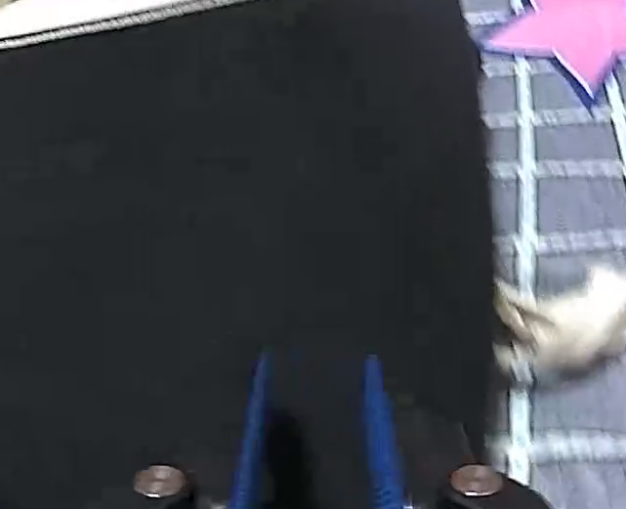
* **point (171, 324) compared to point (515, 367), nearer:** Point (171, 324).
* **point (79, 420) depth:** 14 cm.
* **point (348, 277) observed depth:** 15 cm.
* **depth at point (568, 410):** 16 cm.
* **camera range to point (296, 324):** 14 cm.
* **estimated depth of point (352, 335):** 14 cm.
